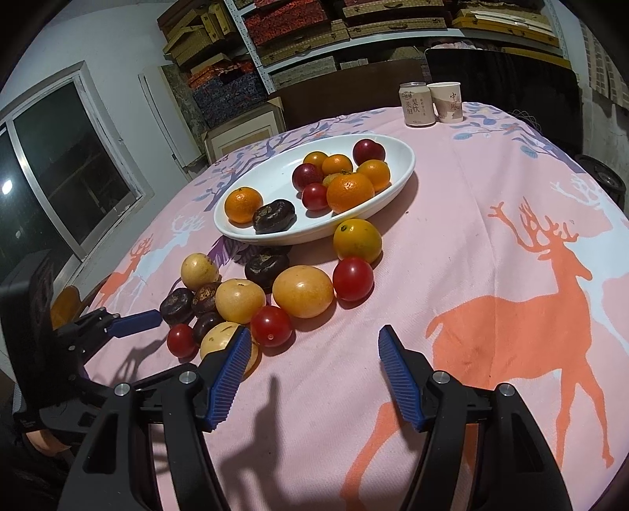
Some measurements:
The point at 138,323 lies at roughly 178 mm from the camera.
The range from the camera to the point at 492,156 is 234 mm.
The Euclidean distance from the point at 175,202 to the point at 483,278 measures 629 mm.
The point at 483,278 appears at a camera distance of 132 mm.
The scene depth at the point at 486,408 is 59 mm.
The straight-line distance between the point at 492,156 and the point at 486,408 is 318 mm.
Of the point at 175,202 and the point at 416,323, the one in front from the camera's view is the point at 416,323.
The camera's distance to the point at 258,251 comes out to 256 mm.
